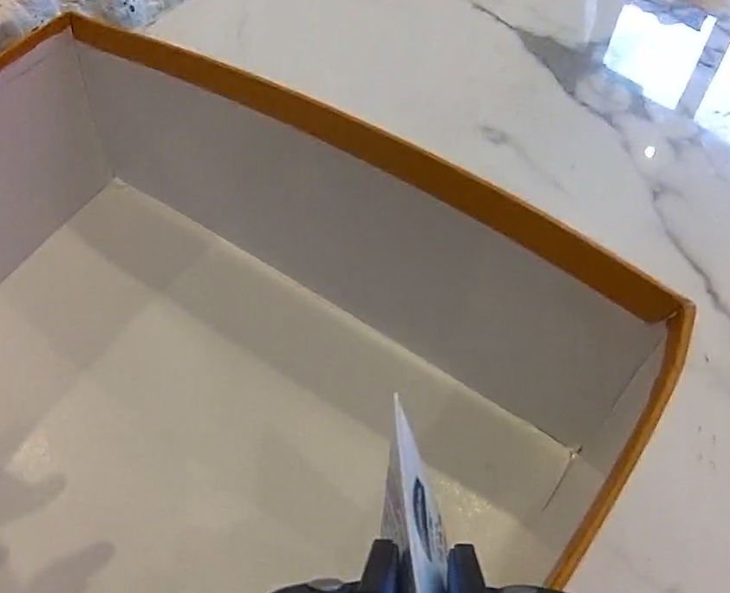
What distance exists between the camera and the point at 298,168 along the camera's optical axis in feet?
0.84

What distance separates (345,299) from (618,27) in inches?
15.31

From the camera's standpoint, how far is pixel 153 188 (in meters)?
0.34

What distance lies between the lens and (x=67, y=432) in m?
0.27

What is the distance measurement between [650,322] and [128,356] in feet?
0.75

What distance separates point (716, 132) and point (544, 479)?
1.054 feet

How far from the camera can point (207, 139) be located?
0.918ft

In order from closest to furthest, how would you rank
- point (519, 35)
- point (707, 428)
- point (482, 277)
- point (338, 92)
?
point (482, 277)
point (707, 428)
point (338, 92)
point (519, 35)

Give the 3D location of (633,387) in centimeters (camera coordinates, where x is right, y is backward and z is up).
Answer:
(8.9, -20.1, -2.9)

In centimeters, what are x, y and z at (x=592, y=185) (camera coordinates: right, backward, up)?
(13.6, -37.6, 7.1)

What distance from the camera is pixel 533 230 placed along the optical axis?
0.651 ft

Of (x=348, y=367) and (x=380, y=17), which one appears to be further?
(x=380, y=17)

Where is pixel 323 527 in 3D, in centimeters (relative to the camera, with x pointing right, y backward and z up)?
(-1.8, -24.9, -9.2)

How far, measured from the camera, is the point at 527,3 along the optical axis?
0.52 m

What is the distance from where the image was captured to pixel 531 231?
20.0 centimetres

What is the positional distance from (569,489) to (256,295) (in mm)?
173

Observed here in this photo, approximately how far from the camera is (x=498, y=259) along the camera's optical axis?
21.7 cm

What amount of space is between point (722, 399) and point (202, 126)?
283 millimetres

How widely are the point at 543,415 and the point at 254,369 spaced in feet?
0.42

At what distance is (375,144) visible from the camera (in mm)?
219

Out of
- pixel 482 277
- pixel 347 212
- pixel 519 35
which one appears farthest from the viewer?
pixel 519 35

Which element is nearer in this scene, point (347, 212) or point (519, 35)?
point (347, 212)

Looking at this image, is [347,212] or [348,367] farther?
[348,367]
